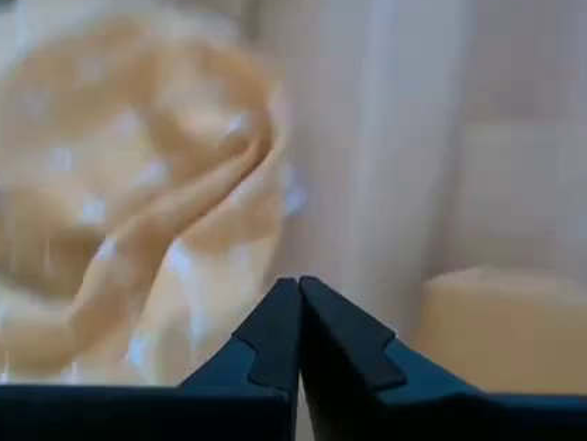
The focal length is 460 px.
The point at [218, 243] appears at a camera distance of nineteen centimetres.
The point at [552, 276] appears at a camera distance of twenty-two centimetres.
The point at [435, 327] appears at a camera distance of twenty-three centimetres.
